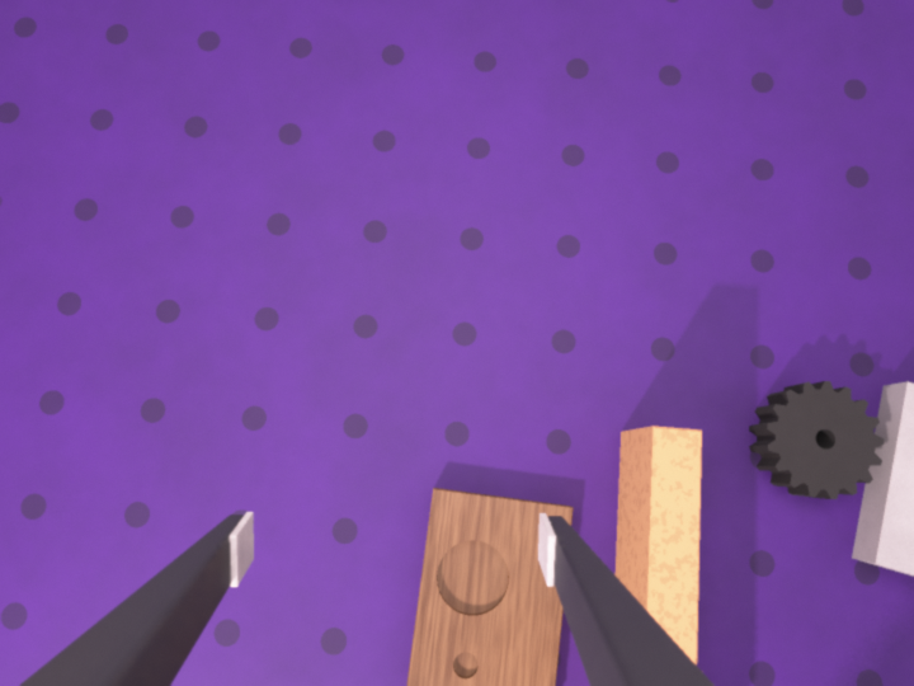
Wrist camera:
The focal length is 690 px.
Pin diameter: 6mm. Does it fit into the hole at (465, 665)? Yes.
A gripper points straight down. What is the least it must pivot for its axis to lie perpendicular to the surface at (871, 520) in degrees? 90
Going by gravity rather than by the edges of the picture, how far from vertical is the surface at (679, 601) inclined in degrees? 90
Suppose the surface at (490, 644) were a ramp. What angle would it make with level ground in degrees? 0
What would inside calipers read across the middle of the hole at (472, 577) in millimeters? 32
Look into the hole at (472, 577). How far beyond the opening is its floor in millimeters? 4
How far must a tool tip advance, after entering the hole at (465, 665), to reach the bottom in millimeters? 3
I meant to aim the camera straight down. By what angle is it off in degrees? 10
